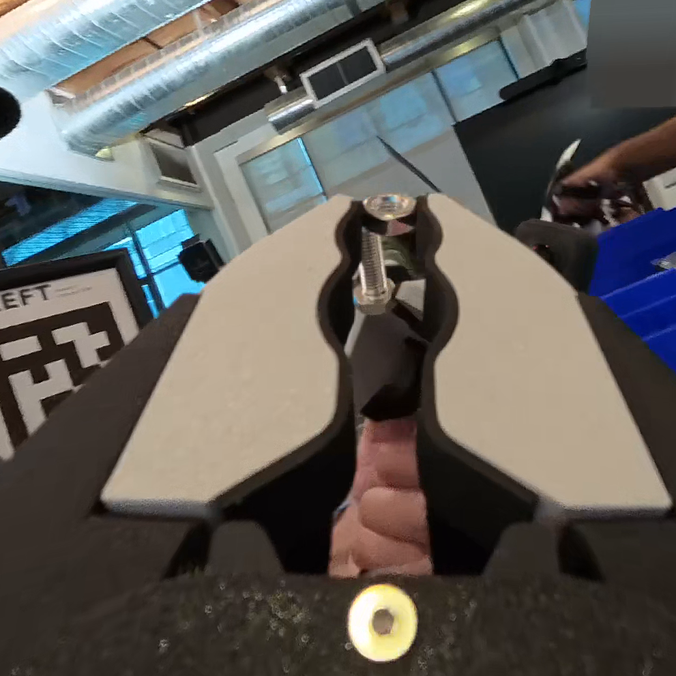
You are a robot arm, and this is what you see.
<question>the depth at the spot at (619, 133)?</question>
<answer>351.5 centimetres</answer>
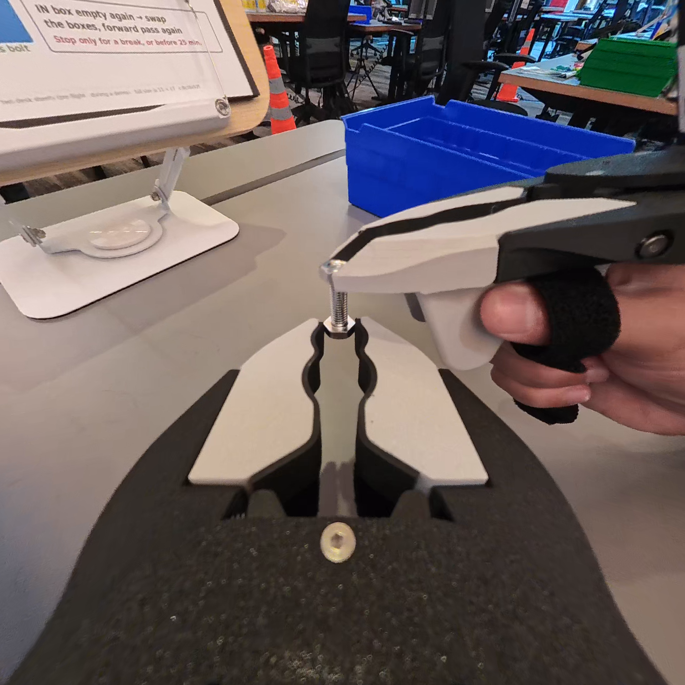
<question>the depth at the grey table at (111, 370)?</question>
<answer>22.7 centimetres</answer>
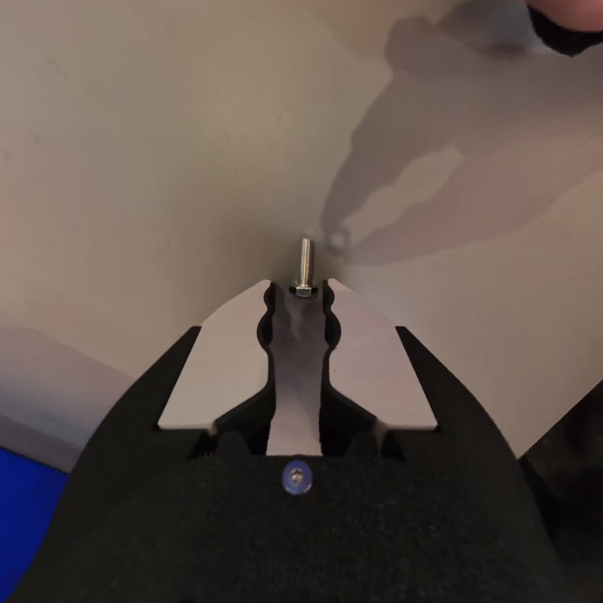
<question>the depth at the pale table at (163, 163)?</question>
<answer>12.7 centimetres</answer>
